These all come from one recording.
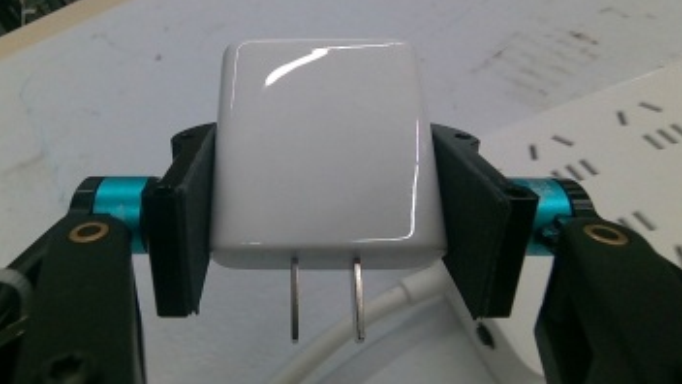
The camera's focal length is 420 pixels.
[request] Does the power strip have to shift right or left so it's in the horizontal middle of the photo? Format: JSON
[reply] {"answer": "left"}
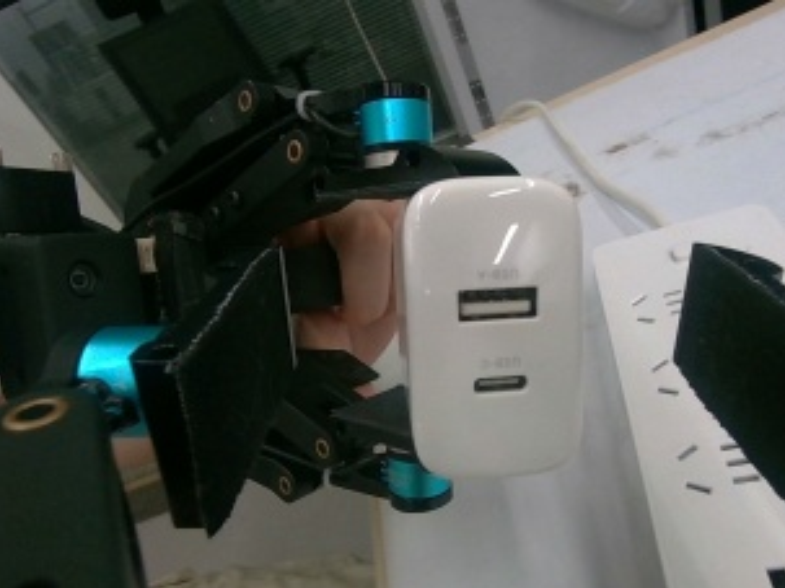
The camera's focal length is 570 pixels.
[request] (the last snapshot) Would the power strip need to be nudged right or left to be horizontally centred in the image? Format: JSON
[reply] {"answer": "left"}
